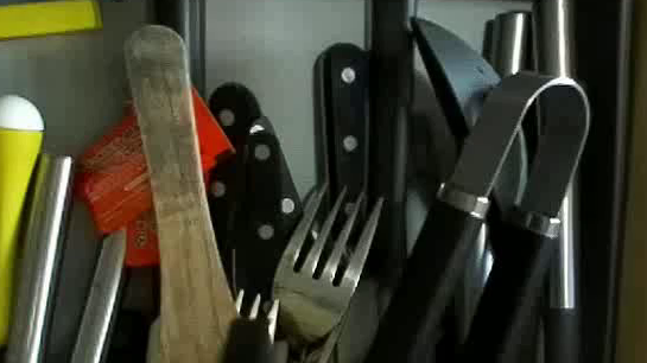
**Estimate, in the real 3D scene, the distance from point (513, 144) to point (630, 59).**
8.6cm.

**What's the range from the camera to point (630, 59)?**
45.6cm.

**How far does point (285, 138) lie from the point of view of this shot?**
45.2cm.

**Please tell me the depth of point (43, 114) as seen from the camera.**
43.2cm.

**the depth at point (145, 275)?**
42.5cm.

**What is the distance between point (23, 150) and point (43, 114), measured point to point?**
3.1cm.

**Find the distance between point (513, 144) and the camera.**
42.6cm.

